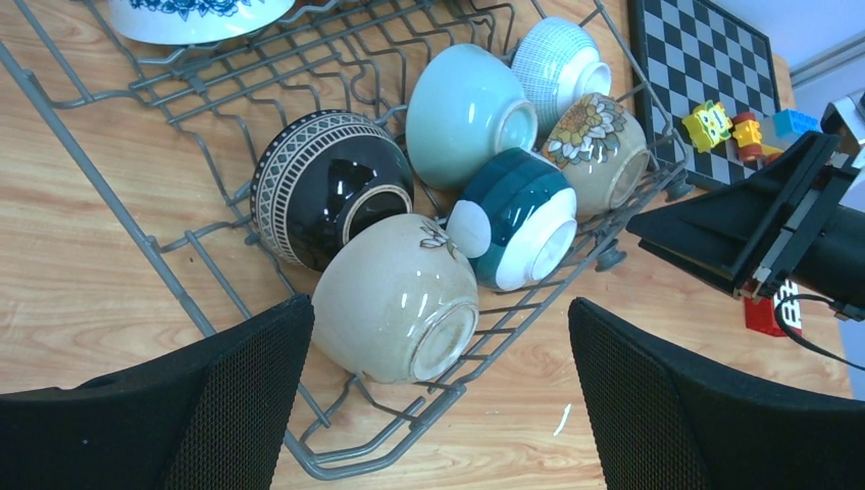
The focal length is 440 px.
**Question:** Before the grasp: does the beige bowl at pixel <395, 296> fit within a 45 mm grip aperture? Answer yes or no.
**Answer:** No

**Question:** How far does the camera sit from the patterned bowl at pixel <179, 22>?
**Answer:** 25.4 cm from the camera.

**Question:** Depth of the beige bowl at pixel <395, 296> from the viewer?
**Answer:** Estimated at 24.6 cm.

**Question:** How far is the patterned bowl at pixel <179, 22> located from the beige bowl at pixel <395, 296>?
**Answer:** I get 20.3 cm.

